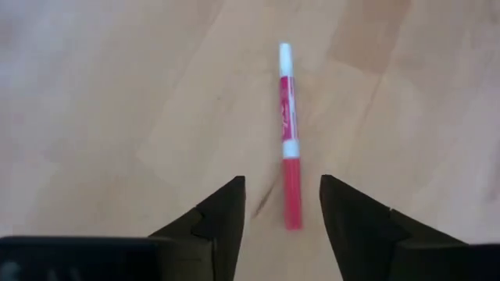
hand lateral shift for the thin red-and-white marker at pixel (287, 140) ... 1.5 centimetres right
